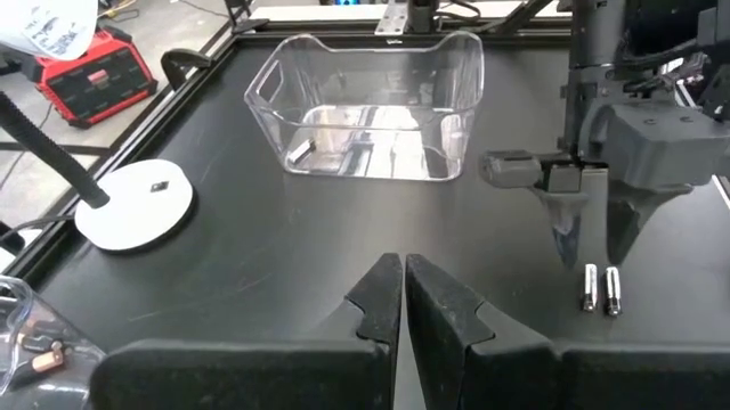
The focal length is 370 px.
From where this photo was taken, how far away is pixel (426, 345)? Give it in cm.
8.1 centimetres

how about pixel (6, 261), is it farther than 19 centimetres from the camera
yes

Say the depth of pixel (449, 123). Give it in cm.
39.0 centimetres

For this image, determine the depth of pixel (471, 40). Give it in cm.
45.3 centimetres

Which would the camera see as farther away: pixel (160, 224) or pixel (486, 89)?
pixel (486, 89)

